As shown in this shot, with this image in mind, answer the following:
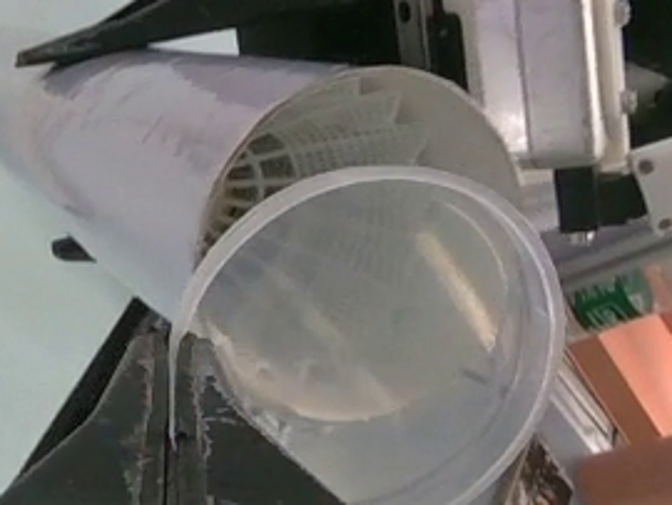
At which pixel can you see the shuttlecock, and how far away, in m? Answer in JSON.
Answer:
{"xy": [314, 140], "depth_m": 0.193}

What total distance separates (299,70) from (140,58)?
3.56 inches

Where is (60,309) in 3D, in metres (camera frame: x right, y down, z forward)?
(-0.165, 0.035, 0.568)

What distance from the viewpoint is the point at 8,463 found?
50.4cm

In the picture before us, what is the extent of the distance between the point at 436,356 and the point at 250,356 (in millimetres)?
35

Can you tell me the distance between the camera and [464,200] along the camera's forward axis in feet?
0.55

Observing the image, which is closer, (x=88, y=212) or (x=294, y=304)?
(x=294, y=304)

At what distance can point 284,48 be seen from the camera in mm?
317

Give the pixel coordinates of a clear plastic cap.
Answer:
[389, 354]

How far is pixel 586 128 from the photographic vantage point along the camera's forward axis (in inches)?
8.64

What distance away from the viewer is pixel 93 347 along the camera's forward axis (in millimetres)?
584

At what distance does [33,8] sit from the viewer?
2.095 ft

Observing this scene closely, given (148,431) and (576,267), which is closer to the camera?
(148,431)

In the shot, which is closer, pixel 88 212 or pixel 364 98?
pixel 364 98

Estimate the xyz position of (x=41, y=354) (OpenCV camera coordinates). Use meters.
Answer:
(-0.170, 0.059, 0.545)

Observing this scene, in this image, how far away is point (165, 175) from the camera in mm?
191

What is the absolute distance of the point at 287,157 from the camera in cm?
19.6

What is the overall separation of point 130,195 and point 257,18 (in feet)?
0.32

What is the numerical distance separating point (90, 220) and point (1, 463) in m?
0.32
